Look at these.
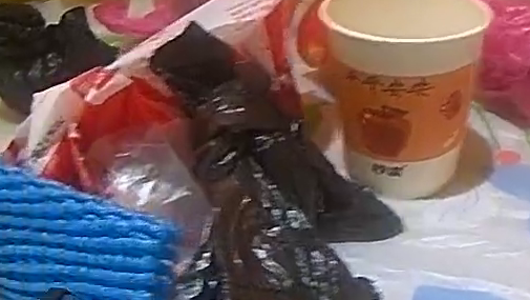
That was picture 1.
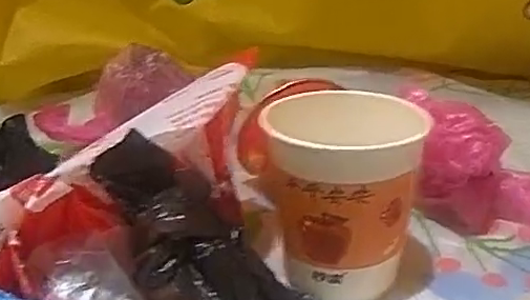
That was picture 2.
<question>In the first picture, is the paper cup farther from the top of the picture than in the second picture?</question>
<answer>no</answer>
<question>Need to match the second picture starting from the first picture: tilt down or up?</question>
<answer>up</answer>
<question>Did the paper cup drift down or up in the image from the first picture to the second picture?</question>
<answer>down</answer>
